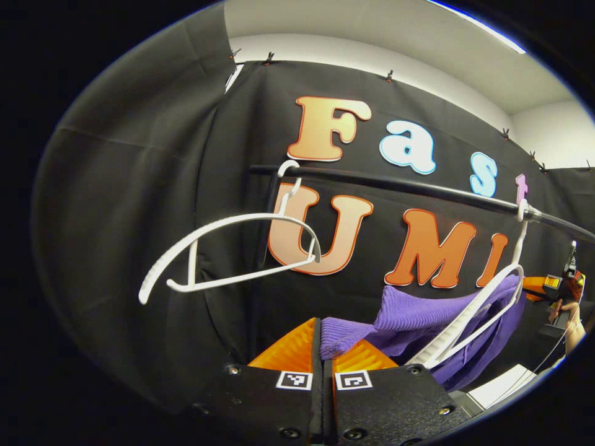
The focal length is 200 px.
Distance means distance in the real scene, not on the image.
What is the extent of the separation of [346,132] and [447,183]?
16.42 inches

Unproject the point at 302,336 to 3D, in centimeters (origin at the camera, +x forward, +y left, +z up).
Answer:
(10.4, -0.1, -8.0)

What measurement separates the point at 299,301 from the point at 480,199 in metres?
0.603

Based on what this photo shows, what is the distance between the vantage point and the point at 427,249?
53.7cm

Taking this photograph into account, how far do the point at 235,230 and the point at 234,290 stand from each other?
0.833 feet

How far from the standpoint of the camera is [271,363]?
0.075 meters

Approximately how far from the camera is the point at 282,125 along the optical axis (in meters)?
0.597

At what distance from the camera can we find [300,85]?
598mm

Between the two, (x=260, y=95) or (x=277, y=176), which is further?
(x=260, y=95)

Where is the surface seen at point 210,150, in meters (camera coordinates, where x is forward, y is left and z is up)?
(0.618, 0.320, 0.292)

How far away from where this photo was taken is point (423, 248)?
0.539m

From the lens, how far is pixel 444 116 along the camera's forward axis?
546 mm

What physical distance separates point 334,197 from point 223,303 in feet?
1.931

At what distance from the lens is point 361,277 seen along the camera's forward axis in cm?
57.5

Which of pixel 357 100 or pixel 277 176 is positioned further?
pixel 357 100

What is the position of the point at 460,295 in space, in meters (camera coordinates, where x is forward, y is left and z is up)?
(0.534, -0.634, -0.333)

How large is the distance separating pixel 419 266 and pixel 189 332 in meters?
0.846

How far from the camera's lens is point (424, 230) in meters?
0.536

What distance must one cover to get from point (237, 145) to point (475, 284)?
1099mm

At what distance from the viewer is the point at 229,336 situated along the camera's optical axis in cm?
67.7
